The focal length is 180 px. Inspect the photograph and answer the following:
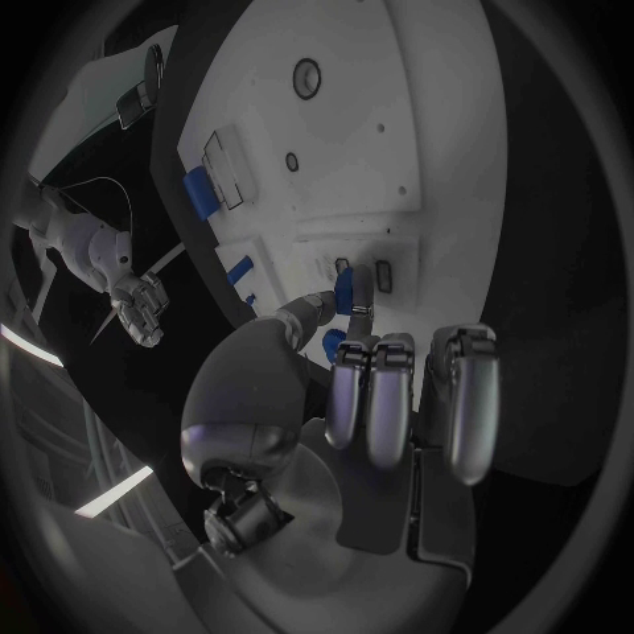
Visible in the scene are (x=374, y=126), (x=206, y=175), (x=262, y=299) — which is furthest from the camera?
(x=262, y=299)

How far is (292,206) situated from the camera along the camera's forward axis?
144mm

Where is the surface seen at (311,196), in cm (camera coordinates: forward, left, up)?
(12.7, 0.7, 7.5)

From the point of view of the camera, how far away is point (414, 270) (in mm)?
112

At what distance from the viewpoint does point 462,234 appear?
8.4 centimetres

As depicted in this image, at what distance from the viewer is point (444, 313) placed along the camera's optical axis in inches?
4.82

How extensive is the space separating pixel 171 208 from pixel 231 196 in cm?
46.4

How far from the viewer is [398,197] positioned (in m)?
0.091

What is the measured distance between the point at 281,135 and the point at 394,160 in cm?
8.4

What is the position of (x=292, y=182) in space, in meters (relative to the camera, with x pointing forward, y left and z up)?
(0.129, 0.022, 0.087)

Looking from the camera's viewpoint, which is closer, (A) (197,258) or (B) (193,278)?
(A) (197,258)

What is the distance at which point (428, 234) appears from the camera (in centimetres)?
9.9

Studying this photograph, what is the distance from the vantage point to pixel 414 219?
10.0cm

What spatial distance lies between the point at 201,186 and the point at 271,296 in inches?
6.52

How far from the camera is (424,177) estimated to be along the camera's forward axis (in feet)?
0.266

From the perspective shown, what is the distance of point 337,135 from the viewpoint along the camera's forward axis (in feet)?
0.289

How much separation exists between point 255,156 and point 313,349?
255 millimetres

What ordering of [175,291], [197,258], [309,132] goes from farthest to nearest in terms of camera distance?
[175,291] → [197,258] → [309,132]

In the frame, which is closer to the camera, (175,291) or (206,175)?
(206,175)

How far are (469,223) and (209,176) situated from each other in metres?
0.292

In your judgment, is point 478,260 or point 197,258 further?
point 197,258

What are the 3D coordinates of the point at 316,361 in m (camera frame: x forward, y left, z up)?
(0.354, 0.008, -0.069)
